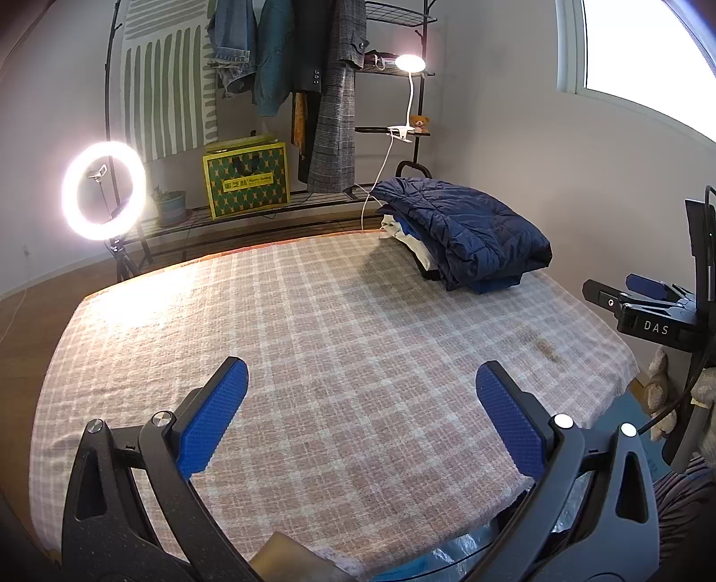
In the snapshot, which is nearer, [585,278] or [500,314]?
[500,314]

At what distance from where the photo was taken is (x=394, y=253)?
629 mm

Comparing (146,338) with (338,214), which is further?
(338,214)

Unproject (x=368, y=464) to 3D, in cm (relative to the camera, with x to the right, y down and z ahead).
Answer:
(1.0, 19.1, 24.7)

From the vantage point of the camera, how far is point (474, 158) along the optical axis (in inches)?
53.71

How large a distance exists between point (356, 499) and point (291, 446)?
0.302 ft

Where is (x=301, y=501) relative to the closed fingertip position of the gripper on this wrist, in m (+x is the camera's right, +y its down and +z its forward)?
(-0.057, 0.180, 0.075)

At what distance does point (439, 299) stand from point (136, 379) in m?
0.53

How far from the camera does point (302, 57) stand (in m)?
0.65

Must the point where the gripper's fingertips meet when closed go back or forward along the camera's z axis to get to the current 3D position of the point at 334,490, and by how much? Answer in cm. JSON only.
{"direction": "forward", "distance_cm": 8.9}

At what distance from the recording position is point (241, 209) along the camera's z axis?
1028 mm

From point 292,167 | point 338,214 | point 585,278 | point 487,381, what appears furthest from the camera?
point 338,214

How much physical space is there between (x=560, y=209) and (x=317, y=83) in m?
1.10

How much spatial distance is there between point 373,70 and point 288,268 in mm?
955

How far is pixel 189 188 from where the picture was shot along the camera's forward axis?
1019mm

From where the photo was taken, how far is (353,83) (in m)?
0.83

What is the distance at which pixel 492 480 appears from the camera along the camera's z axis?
0.22 metres

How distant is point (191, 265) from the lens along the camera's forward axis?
0.55 metres

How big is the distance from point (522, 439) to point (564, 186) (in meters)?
1.27

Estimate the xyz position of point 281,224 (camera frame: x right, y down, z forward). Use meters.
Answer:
(-0.417, -0.321, 1.415)

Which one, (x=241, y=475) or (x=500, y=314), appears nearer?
(x=241, y=475)

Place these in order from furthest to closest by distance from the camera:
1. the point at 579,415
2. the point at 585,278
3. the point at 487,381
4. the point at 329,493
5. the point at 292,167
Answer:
the point at 292,167
the point at 585,278
the point at 579,415
the point at 329,493
the point at 487,381

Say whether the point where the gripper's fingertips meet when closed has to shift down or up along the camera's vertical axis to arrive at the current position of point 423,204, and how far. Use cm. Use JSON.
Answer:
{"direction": "up", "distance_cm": 19.4}

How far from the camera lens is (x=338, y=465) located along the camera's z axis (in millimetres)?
244

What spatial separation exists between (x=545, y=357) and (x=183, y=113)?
4.348 ft

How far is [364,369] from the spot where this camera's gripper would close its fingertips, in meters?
0.24

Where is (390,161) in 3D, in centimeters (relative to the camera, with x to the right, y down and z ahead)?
(19.6, -76.7, 160.1)
